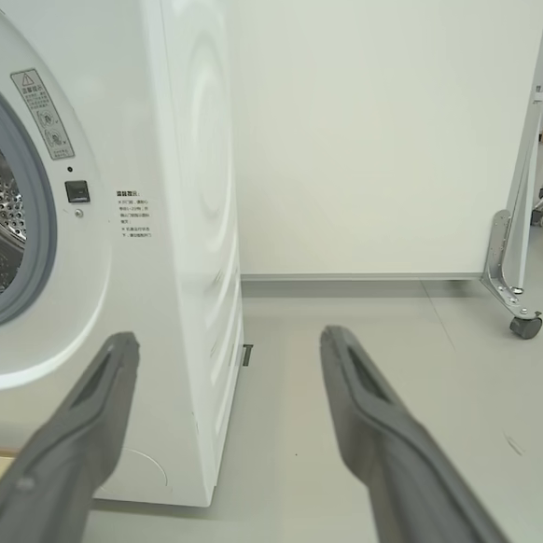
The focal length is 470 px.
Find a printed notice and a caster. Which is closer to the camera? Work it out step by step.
Printed notice: pixel (131, 203), depth: about 43.3 cm
Caster: pixel (524, 327), depth: about 94.9 cm
Depths: 43.3 < 94.9
Closer to the camera: printed notice
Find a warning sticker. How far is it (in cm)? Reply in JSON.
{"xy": [27, 80], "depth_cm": 40.8}
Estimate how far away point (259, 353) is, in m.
0.970
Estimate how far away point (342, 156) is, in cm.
99.8
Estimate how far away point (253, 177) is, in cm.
103.2
